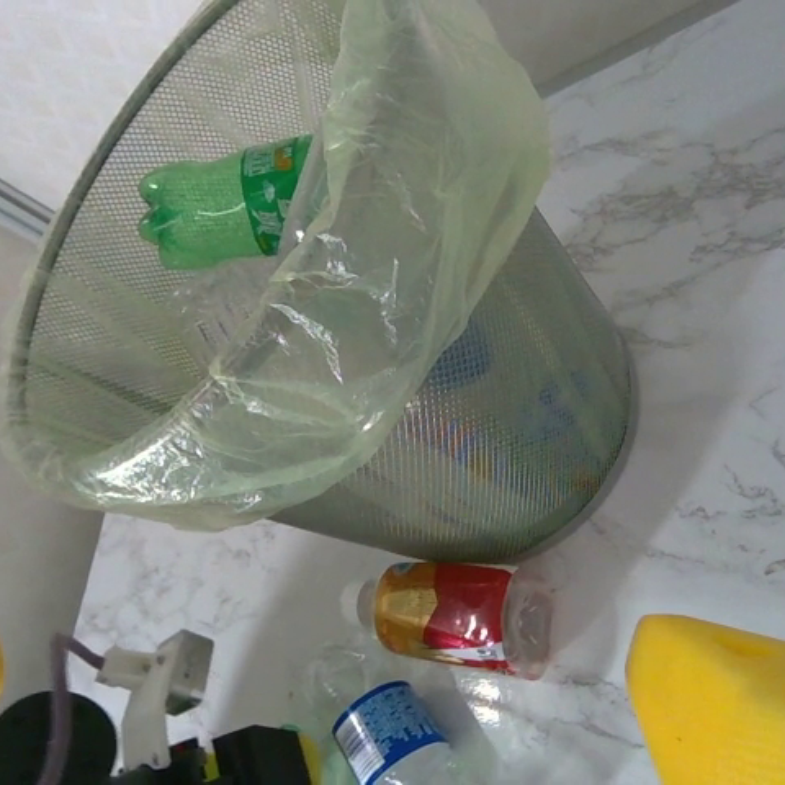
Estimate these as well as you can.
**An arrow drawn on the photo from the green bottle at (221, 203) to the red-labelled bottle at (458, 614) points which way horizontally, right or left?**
Right

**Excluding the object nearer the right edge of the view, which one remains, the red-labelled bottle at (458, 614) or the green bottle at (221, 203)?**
The green bottle

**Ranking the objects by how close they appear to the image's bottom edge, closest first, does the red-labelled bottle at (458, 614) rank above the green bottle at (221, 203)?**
Yes

